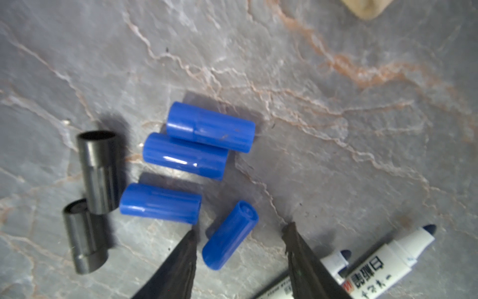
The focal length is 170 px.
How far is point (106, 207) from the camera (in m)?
0.077
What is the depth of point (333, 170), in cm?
8.5
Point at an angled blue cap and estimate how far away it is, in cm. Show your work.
Location: (229, 235)
Edges: (206, 264), (252, 206)
Apparent size = sqrt((252 - 206)^2 + (264 - 206)^2) = 74 px
Physical size ≈ 3.6 cm
Depth = focal length * physical size / apparent size = 170 * 3.6 / 74 = 8.3 cm
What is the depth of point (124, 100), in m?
0.074
